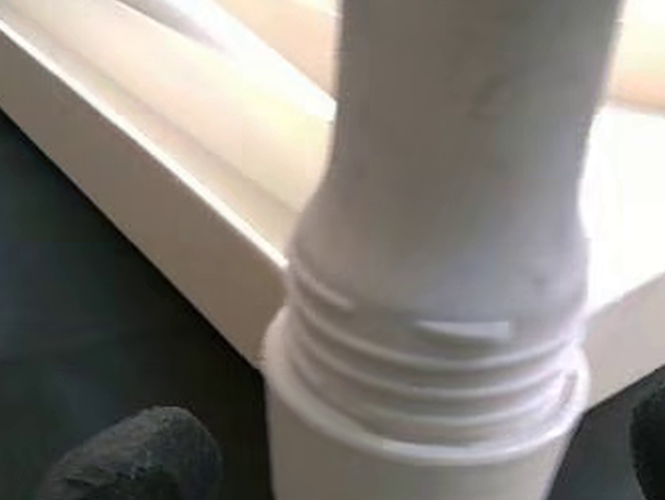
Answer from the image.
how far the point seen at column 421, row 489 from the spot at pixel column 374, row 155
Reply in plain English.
Taking depth into account, the point seen at column 421, row 489 and the spot at pixel column 374, row 155 are 2.0 in apart.
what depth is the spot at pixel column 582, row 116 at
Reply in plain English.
Seen from the camera, the spot at pixel column 582, row 116 lies at a depth of 3.7 in.
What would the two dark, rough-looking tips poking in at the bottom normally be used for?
They look like gripper fingers, used for grasping and holding things.
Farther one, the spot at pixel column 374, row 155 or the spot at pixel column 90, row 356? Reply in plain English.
From the camera's viewpoint, the farther of the spot at pixel column 374, row 155 and the spot at pixel column 90, row 356 is the spot at pixel column 90, row 356.
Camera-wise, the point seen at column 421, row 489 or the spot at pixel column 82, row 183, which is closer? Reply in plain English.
Of the point seen at column 421, row 489 and the spot at pixel column 82, row 183, the shallower in depth is the point seen at column 421, row 489.
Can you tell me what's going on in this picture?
A close-up shows a white, ridged, column-like part standing in front of the corner of a pale panel or frame, with a dark surface below and two dark rough tips at the bottom edges.
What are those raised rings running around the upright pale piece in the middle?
They look like a screw thread.
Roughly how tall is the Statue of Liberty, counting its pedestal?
About 93 metres
